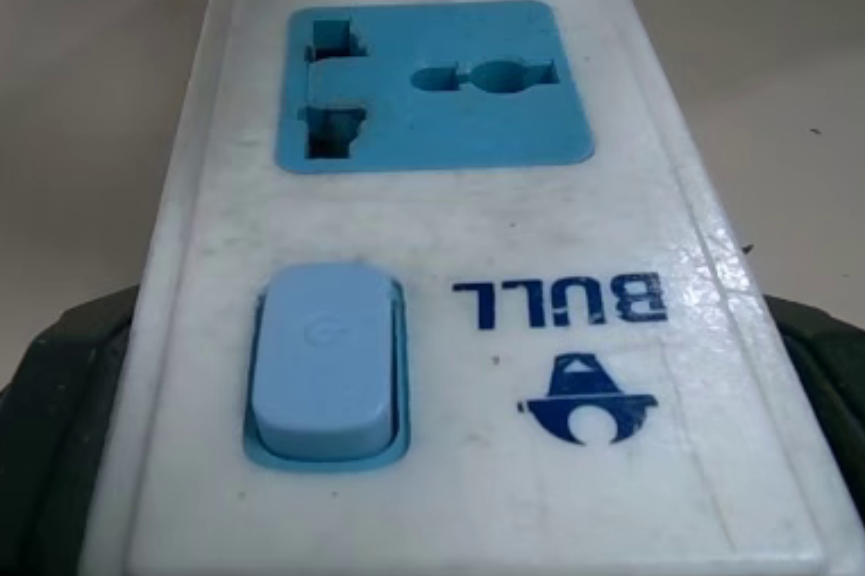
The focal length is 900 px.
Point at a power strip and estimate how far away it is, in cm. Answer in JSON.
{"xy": [468, 463], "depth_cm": 6.4}
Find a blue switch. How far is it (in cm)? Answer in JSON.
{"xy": [328, 379], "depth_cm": 6.5}
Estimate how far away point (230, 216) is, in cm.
8.1
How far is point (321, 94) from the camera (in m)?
0.093
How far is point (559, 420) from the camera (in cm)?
6.5
